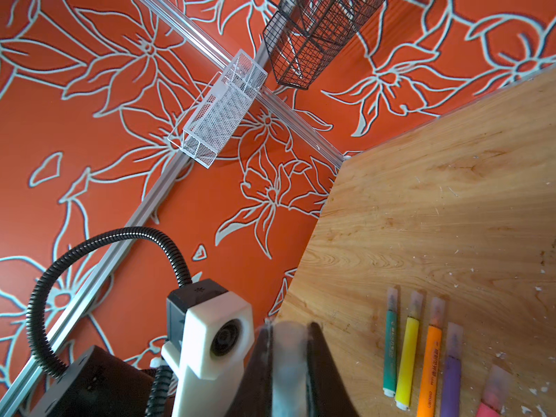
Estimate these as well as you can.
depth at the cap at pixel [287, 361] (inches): 3.4
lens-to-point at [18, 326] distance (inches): 19.6
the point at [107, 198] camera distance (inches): 22.6
